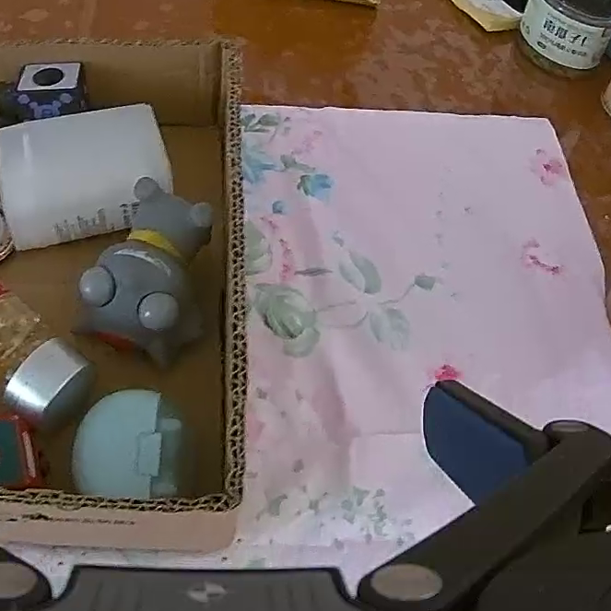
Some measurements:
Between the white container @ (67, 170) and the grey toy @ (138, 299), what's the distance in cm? Around 7.9cm.
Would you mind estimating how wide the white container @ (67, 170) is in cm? Around 8.1cm.
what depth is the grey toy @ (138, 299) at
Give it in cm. Around 27.9cm.
